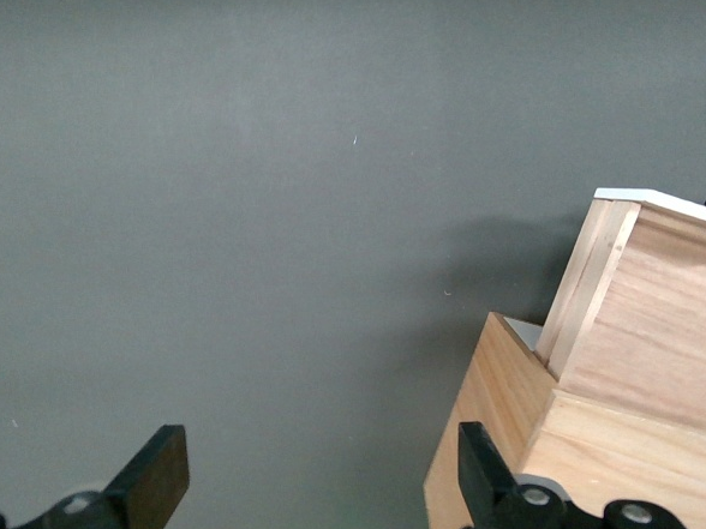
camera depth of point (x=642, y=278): 0.421m
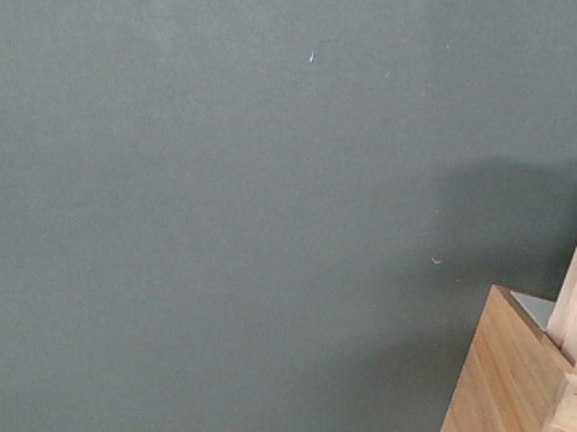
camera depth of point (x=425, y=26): 0.518m
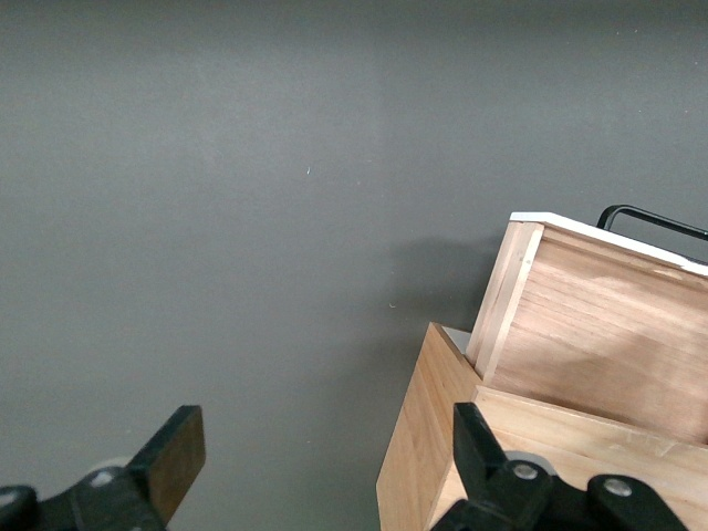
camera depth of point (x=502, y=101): 0.531m
